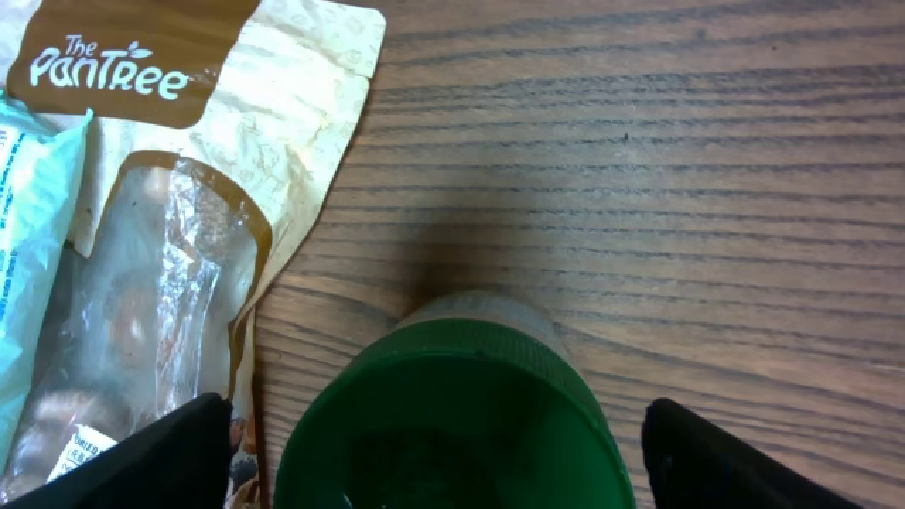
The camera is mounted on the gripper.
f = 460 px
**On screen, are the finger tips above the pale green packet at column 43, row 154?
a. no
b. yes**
a. no

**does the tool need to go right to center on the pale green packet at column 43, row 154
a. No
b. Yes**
a. No

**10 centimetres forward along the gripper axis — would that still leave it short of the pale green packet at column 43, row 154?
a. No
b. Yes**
a. No

